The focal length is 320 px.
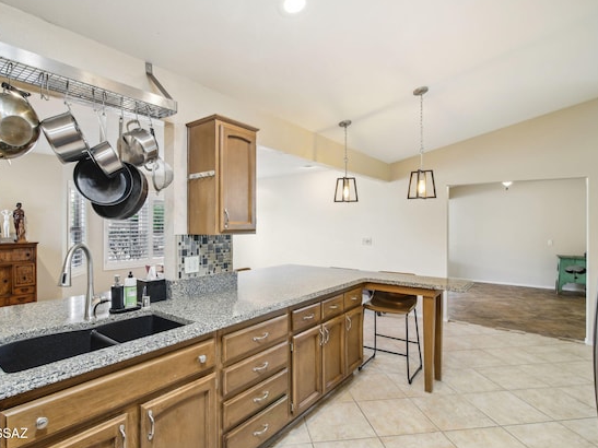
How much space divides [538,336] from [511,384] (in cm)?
176

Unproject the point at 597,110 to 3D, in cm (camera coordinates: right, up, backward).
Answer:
(353, 135, -398)

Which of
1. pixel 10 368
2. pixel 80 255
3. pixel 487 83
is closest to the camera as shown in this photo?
pixel 10 368

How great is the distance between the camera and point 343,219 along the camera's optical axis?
5.69 meters

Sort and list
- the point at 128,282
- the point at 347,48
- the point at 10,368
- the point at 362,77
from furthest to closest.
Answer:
the point at 362,77
the point at 347,48
the point at 128,282
the point at 10,368

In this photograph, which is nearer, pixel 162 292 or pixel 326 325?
pixel 162 292

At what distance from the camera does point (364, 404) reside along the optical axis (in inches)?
99.5

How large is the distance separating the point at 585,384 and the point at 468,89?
2.86 metres

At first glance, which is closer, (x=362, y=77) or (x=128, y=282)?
(x=128, y=282)

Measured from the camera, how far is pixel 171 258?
2085 millimetres

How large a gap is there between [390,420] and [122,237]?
430 centimetres

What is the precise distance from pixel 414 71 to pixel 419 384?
8.68 ft

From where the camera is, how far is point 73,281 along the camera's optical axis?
403cm

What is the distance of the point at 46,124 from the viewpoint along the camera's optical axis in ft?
4.52

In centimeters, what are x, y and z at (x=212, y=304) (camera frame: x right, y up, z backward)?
(-53, -49, -192)

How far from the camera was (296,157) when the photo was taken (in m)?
3.34

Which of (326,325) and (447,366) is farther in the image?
(447,366)

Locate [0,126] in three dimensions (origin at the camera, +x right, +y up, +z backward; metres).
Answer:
(-1.27, 0.42, -1.29)

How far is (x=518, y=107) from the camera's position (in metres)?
3.85

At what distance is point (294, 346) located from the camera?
83.2 inches

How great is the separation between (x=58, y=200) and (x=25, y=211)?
1.17 feet

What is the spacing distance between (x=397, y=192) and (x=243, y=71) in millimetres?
3735

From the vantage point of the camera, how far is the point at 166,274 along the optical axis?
2.08 meters
